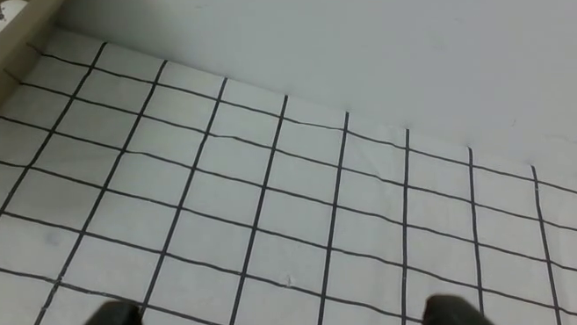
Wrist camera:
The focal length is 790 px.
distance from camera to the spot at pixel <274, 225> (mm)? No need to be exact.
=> ~495 mm
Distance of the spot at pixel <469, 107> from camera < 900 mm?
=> Yes
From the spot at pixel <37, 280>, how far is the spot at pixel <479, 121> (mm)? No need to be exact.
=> ~337 mm
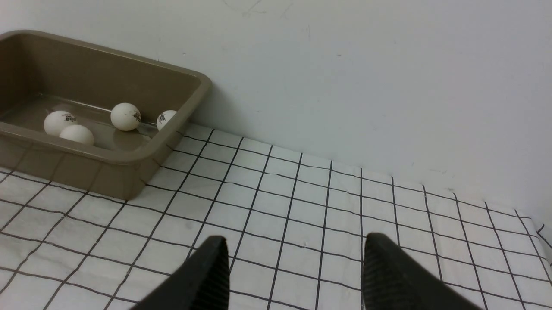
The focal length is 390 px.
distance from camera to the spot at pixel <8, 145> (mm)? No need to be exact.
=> ~433 mm
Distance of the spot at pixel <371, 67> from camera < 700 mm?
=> Yes
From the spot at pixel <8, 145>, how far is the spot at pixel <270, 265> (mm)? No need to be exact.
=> ~318 mm
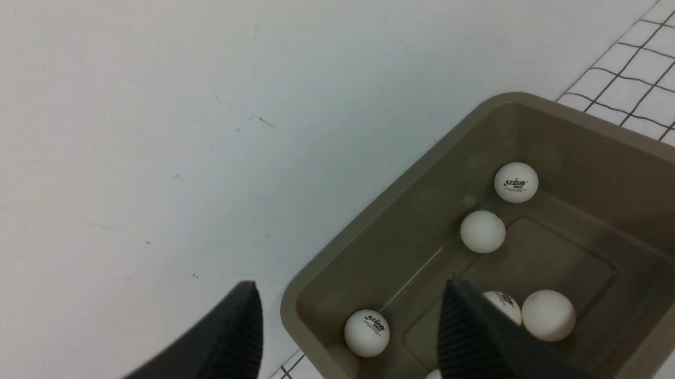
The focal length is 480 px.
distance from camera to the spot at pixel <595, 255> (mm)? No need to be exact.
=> ~421 mm
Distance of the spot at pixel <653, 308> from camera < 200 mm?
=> No
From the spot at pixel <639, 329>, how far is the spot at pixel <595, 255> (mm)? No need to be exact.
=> ~80 mm
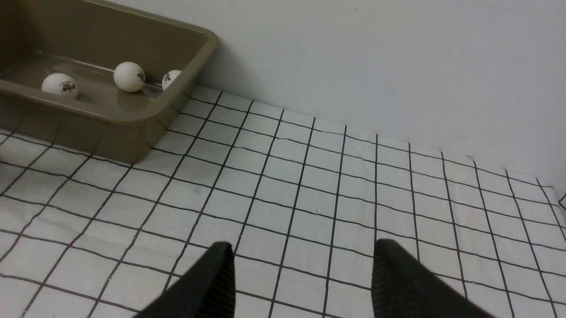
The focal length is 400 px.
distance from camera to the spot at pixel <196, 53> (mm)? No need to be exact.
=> ~545 mm
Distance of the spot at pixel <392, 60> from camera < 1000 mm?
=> Yes
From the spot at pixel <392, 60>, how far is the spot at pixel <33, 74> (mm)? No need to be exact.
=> ~476 mm
